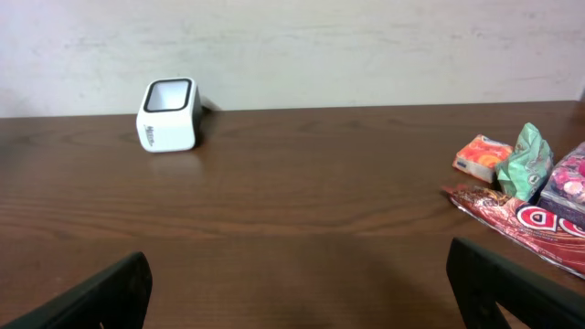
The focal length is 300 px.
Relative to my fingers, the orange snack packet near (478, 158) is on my right.
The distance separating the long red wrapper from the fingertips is 32 cm.
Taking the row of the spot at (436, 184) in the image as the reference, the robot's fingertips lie below it.
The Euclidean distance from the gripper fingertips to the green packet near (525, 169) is 36 cm.
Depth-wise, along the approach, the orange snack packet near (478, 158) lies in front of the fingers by 28 cm.
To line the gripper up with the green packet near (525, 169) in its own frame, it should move 26 cm right and 7 cm down.
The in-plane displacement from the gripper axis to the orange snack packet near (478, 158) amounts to 24 cm right and 8 cm down.
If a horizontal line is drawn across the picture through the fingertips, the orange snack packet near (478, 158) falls above it.
